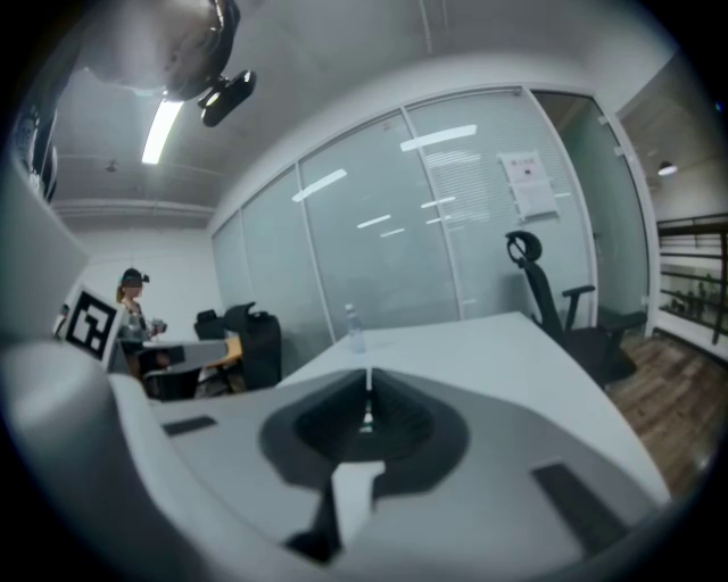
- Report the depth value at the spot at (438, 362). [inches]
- Roughly 21 in
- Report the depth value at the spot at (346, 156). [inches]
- Roughly 49 in
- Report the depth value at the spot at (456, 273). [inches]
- Roughly 42 in
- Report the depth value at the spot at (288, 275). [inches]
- Roughly 65 in
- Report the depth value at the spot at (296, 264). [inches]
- Roughly 63 in
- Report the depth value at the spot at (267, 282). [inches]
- Roughly 71 in
